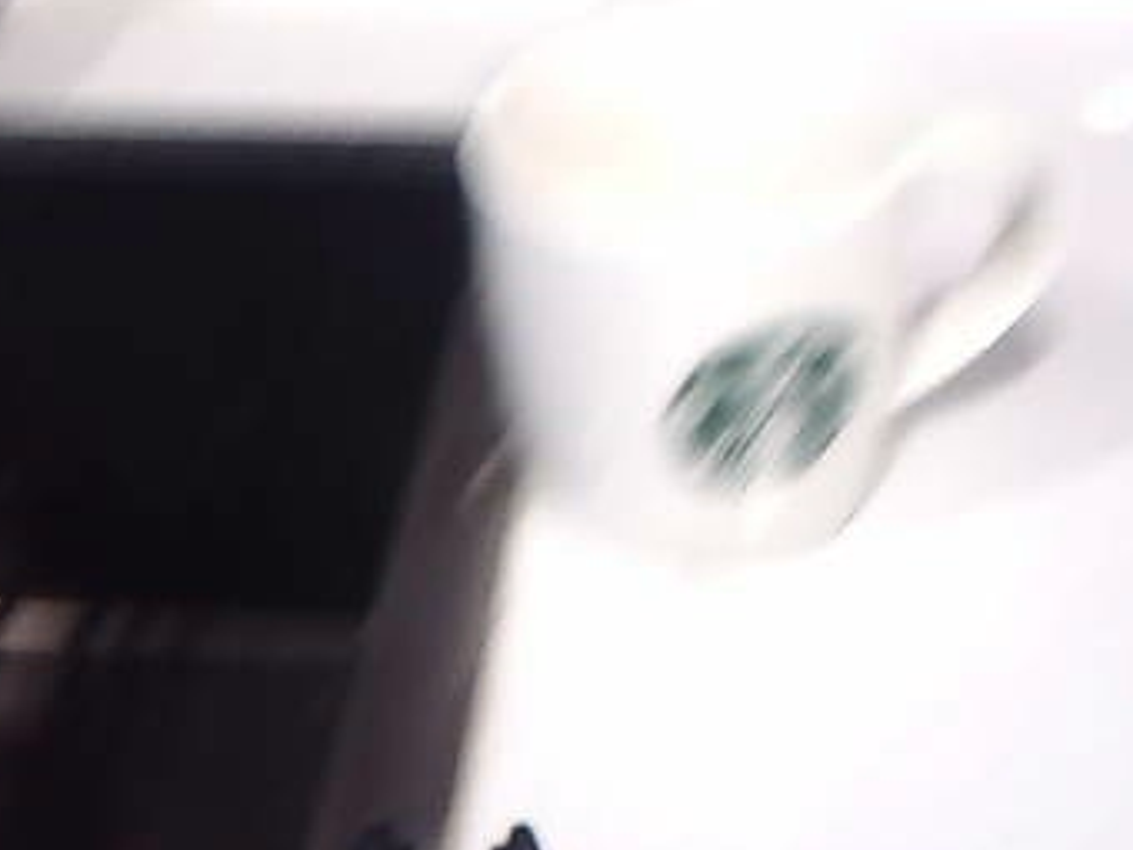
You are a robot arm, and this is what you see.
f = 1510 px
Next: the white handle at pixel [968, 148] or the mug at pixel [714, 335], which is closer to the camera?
The mug
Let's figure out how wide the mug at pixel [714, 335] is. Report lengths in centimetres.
Around 12.4 centimetres
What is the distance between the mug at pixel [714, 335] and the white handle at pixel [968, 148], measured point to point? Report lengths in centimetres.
Around 7.9 centimetres
